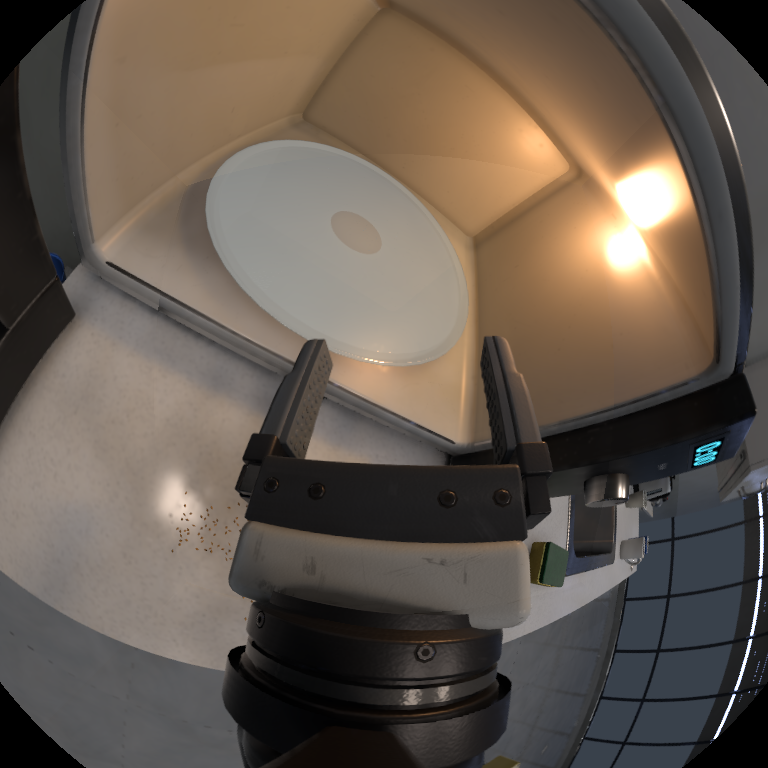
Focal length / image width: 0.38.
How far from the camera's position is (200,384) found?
183mm

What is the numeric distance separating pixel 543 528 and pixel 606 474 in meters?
0.283

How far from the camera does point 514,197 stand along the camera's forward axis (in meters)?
0.325

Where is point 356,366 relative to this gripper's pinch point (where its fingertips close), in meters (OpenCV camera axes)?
(-0.030, 0.002, 0.089)

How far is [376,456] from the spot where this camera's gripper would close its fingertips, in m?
0.148

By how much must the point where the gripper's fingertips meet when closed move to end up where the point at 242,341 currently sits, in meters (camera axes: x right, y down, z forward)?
(-0.102, -0.013, 0.046)

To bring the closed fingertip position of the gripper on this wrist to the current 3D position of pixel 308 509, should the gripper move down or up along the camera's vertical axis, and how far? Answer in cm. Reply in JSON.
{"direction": "down", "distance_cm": 4.5}

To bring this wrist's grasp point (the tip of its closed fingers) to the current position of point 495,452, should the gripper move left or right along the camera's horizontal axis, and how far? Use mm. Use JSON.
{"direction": "right", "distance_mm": 29}

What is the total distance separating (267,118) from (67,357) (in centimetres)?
31.0

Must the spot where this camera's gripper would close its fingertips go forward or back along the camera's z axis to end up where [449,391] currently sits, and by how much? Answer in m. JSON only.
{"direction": "forward", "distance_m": 0.145}

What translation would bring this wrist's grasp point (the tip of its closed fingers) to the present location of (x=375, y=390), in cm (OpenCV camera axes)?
(-1.5, 2.0, 9.3)

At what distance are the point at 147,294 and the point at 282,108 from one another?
28.0cm

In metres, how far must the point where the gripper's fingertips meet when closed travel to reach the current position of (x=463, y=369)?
0.183

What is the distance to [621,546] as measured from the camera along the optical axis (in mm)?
699

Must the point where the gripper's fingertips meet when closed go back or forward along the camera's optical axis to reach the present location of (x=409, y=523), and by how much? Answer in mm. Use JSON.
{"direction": "back", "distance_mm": 69}

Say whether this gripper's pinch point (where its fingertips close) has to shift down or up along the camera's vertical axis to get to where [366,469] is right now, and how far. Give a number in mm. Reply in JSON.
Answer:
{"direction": "down", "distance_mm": 36}

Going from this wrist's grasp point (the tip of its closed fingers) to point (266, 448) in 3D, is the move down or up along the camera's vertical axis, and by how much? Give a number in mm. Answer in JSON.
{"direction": "down", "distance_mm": 35}

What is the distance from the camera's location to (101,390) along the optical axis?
0.134 meters

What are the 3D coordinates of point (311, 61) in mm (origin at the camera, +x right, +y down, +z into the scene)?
(-79, -350, 170)

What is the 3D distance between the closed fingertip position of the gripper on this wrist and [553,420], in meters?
0.142
